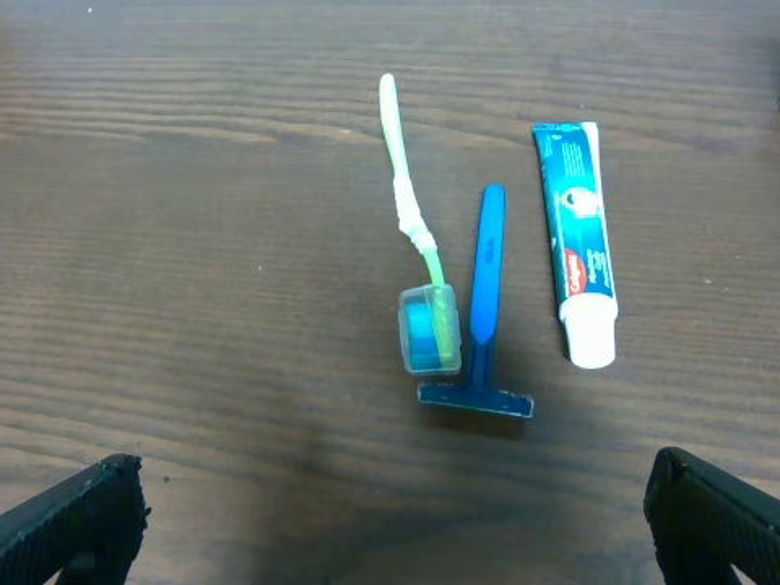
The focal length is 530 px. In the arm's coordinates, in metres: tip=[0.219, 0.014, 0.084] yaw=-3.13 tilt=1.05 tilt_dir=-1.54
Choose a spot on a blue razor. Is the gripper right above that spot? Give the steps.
Blue razor: at (472, 395)
Going straight down, the gripper lands at: (390, 557)
Error right in the image ≈ 0.031 m
Error up in the image ≈ 0.054 m
Image right, in the arm's axes = (cos(yaw), sin(yaw)) = (cos(-3.13), sin(-3.13)) = (-1.000, -0.012)
Image up, in the arm's axes = (-sin(yaw), cos(yaw)) = (0.012, -1.000)
Move = error right × image right + error up × image up = 0.031 × (-1.000, -0.012) + 0.054 × (0.012, -1.000) = (-0.030, -0.054) m
Goal = tip + move = (0.219, 0.014) + (-0.030, -0.054) = (0.189, -0.040) m
Distance to move = √((-0.030)² + (-0.054)²) = 0.062 m
Lined up (within 0.02 m)? 0.062 ≥ 0.02, so no
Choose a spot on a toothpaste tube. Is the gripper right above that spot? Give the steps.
Toothpaste tube: at (566, 138)
Going straight down, the gripper lands at: (390, 557)
Error right in the image ≈ 0.086 m
Error up in the image ≈ 0.182 m
Image right, in the arm's axes = (cos(yaw), sin(yaw)) = (cos(-3.13), sin(-3.13)) = (-1.000, -0.012)
Image up, in the arm's axes = (-sin(yaw), cos(yaw)) = (0.012, -1.000)
Move = error right × image right + error up × image up = 0.086 × (-1.000, -0.012) + 0.182 × (0.012, -1.000) = (-0.084, -0.183) m
Goal = tip + move = (0.219, 0.014) + (-0.084, -0.183) = (0.135, -0.169) m
Distance to move = √((-0.084)² + (-0.183)²) = 0.201 m
Lined up (within 0.02 m)? 0.201 ≥ 0.02, so no
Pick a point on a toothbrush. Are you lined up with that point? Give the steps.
Toothbrush: at (410, 220)
Going straight down, the gripper lands at: (390, 557)
Error right in the image ≈ 0.010 m
Error up in the image ≈ 0.145 m
Image right, in the arm's axes = (cos(yaw), sin(yaw)) = (cos(-3.13), sin(-3.13)) = (-1.000, -0.012)
Image up, in the arm's axes = (-sin(yaw), cos(yaw)) = (0.012, -1.000)
Move = error right × image right + error up × image up = 0.010 × (-1.000, -0.012) + 0.145 × (0.012, -1.000) = (-0.008, -0.145) m
Goal = tip + move = (0.219, 0.014) + (-0.008, -0.145) = (0.211, -0.131) m
Distance to move = √((-0.008)² + (-0.145)²) = 0.145 m
Lined up (within 0.02 m)? 0.145 ≥ 0.02, so no
